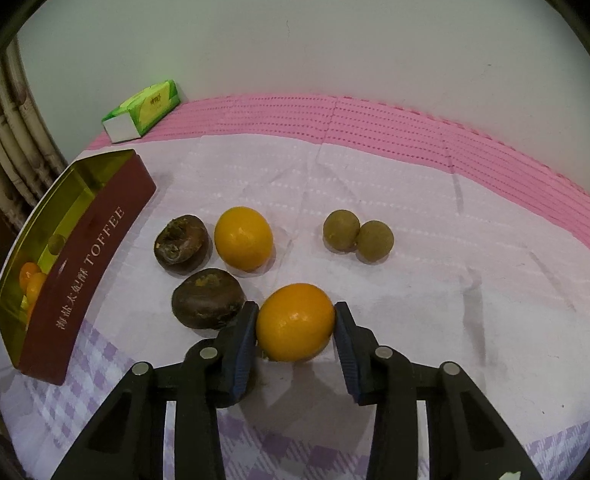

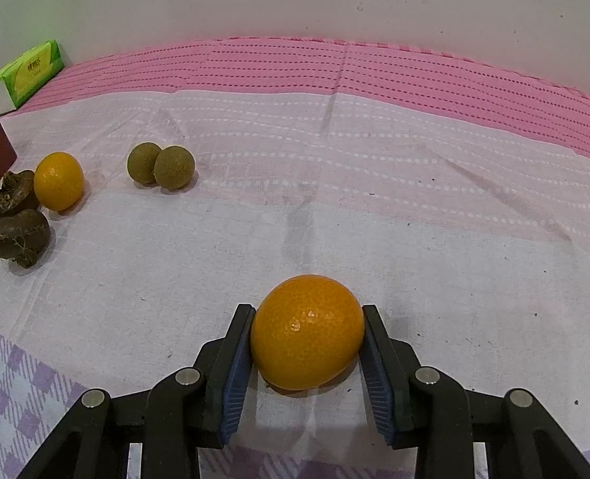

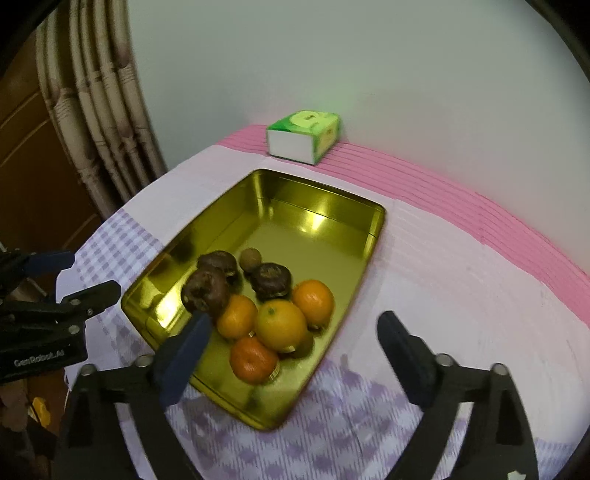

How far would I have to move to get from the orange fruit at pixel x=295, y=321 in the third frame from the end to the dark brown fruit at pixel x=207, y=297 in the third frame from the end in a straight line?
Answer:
I'd say 4.8 cm.
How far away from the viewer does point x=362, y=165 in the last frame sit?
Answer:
37.4 cm.
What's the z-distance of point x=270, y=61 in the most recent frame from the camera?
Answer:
Approximately 37.2 cm.
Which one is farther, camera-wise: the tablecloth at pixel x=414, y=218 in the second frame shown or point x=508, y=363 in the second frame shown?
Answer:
That would be the tablecloth at pixel x=414, y=218 in the second frame shown.
